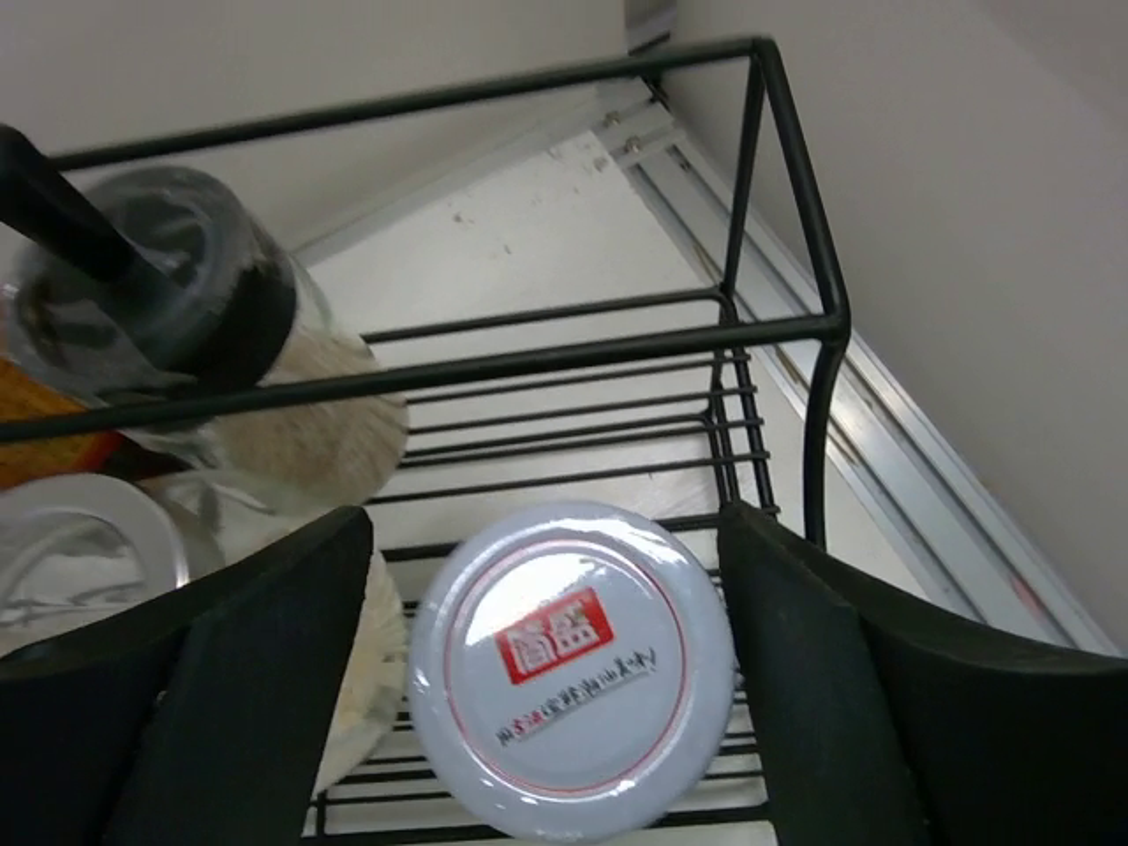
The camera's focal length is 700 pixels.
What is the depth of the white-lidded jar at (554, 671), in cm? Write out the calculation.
Physical size ≈ 5.7 cm
Edge pixels: (409, 671), (734, 671)
Apparent size = 734 - 409 = 325 px
Depth = focal length * physical size / apparent size = 700 * 5.7 / 325 = 12.3 cm
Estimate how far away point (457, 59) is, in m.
0.440
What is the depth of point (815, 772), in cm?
9.4
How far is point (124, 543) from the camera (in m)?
0.140
